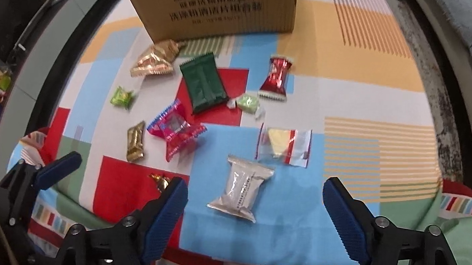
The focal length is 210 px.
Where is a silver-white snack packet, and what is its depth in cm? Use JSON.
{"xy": [247, 175], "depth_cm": 20.0}
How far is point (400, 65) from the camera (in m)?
0.270
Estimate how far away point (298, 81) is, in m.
0.267
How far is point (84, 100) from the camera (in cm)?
29.0
